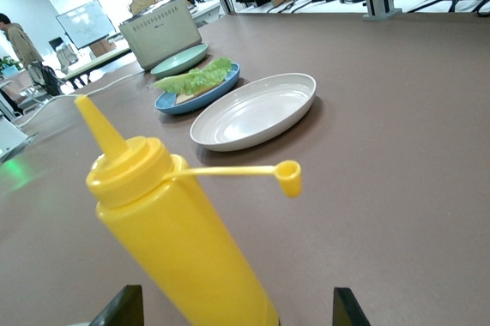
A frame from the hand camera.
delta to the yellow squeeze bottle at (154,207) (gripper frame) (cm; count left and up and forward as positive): 4, 5, -2
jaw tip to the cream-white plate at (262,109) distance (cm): 39
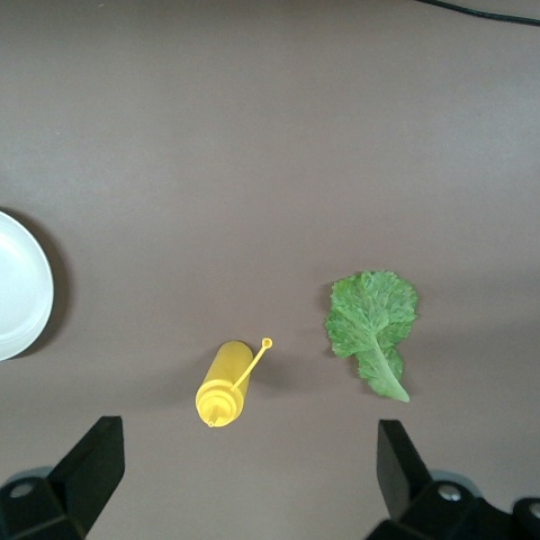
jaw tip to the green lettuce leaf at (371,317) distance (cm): 40
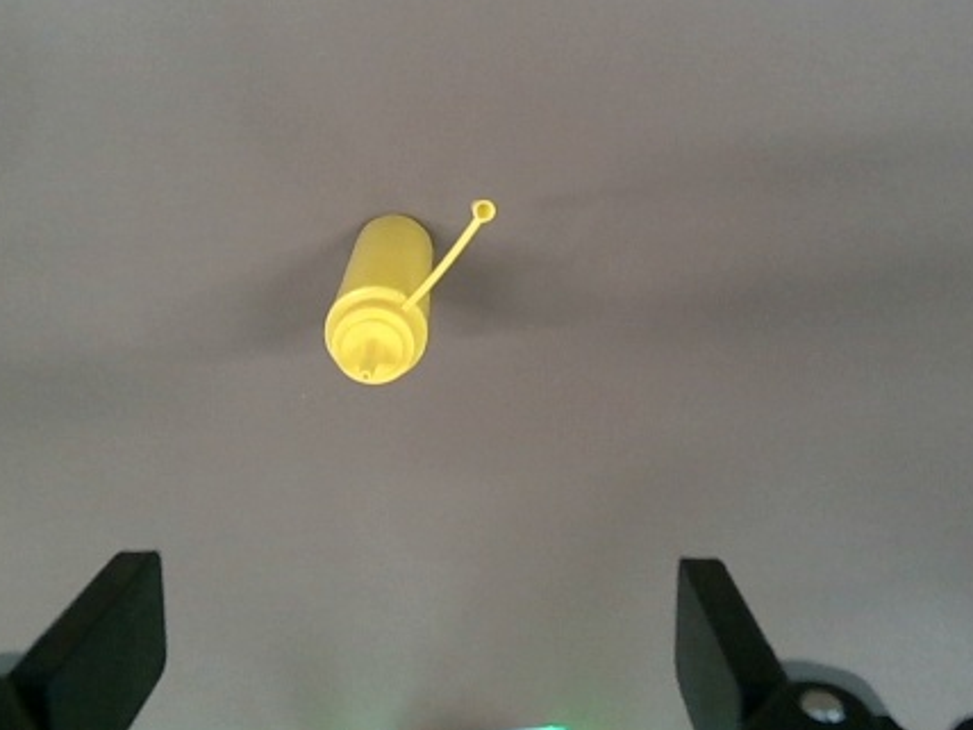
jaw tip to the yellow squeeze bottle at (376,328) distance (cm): 24
